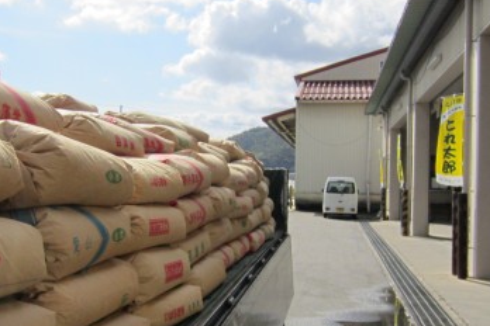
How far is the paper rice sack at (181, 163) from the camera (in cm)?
356.4
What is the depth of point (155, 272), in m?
2.79
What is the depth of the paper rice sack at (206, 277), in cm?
354.7
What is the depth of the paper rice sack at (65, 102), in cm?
347.9
